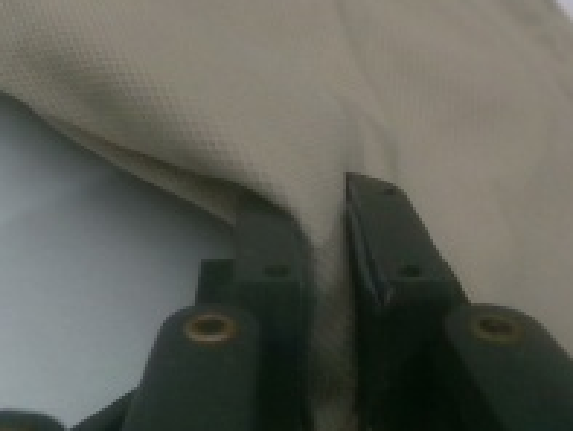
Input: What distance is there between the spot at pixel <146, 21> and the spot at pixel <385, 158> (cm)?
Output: 6.0
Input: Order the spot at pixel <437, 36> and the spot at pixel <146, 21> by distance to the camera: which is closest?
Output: spot at pixel <146, 21>
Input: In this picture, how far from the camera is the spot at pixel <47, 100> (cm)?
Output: 10.0
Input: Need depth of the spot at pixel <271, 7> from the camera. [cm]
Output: 15.1
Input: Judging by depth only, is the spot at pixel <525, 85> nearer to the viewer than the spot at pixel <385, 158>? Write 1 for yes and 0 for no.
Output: 0
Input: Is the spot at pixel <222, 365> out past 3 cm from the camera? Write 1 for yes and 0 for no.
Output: 1
